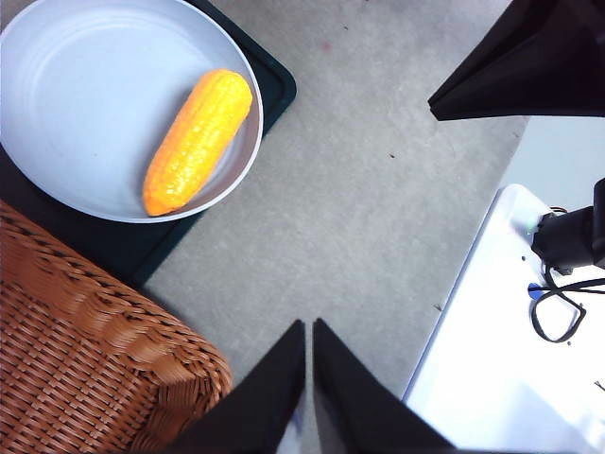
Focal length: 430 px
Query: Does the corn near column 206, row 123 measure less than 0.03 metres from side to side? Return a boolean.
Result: False
